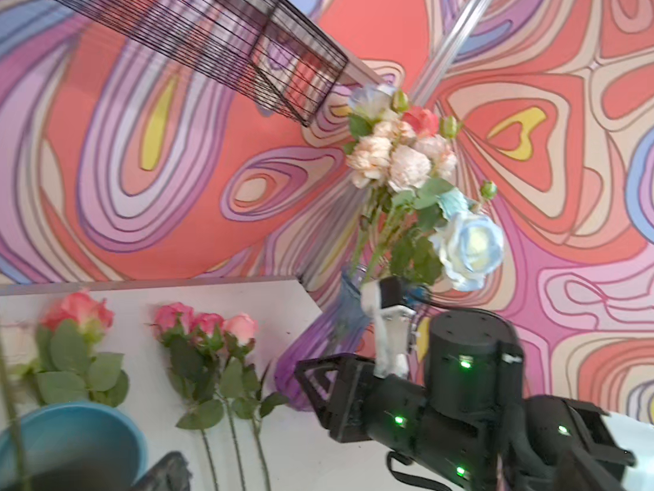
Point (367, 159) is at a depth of 0.550 m.
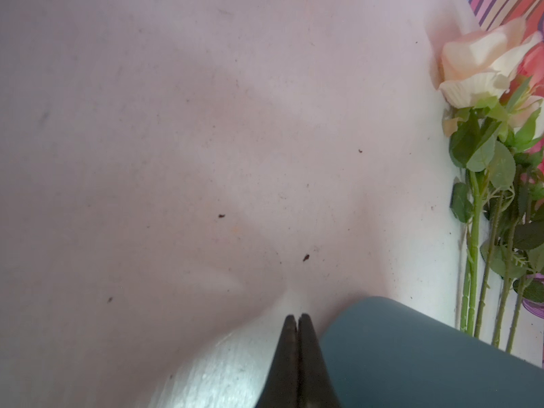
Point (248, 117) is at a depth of 0.102 m.
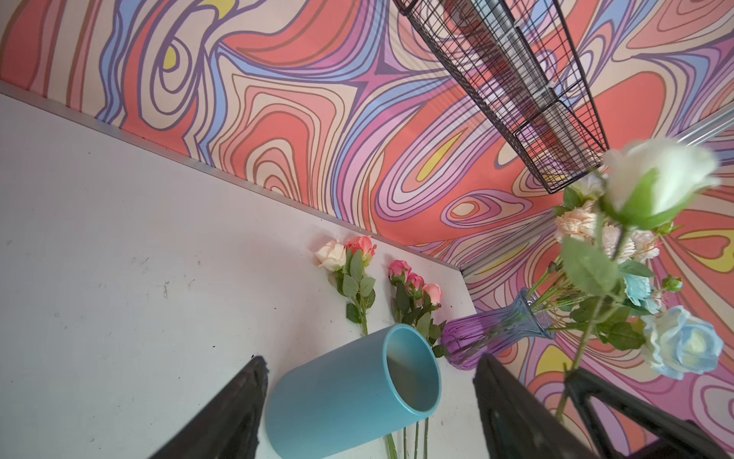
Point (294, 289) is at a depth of 0.442 m.
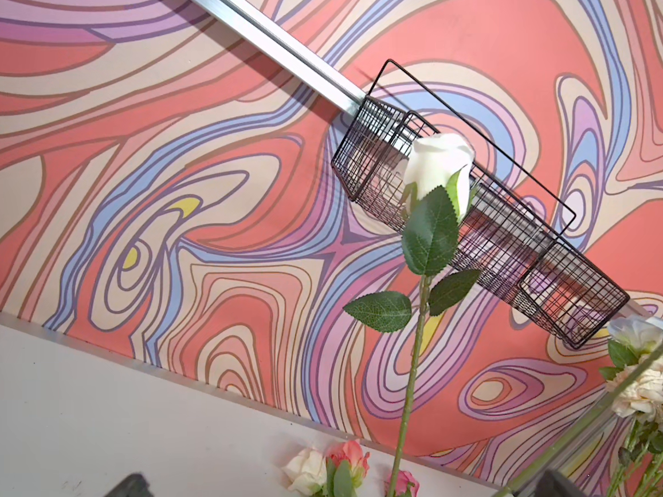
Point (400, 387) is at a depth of 0.705 m.
